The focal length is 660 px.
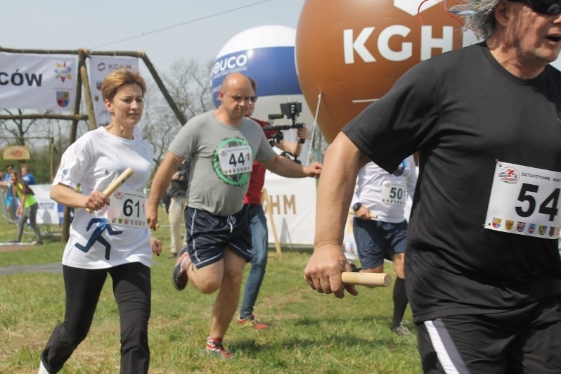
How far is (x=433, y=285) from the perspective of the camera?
7.67 ft

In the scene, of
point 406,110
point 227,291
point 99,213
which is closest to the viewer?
point 406,110

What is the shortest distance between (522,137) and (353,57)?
36.7ft

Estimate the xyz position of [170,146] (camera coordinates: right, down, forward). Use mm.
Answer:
(-832, -306, 4973)

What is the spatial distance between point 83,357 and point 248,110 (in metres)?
2.33

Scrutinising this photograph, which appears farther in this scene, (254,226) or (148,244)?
(254,226)

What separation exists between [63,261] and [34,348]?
190 cm

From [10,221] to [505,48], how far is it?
2215 cm

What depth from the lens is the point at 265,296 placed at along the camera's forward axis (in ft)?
27.0

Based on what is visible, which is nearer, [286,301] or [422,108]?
[422,108]

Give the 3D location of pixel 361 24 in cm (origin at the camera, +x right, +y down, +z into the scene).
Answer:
(157, -314, 1271)

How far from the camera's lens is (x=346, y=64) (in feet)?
43.6

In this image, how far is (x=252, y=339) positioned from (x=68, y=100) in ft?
26.8

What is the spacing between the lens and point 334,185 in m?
2.29

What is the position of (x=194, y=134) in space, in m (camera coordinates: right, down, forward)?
(-0.65, -0.40, 4.99)

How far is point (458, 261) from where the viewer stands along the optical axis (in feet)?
7.48

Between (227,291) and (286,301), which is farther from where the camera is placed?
(286,301)

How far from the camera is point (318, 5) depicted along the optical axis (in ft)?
45.0

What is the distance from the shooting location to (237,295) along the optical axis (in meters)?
5.02

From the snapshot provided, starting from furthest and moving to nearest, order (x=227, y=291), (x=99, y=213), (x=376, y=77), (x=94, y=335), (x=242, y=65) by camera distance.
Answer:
(x=242, y=65), (x=376, y=77), (x=94, y=335), (x=227, y=291), (x=99, y=213)

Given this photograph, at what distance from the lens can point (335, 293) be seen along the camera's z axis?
2233 millimetres

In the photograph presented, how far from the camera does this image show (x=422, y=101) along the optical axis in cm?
227

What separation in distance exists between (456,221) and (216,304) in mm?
3105
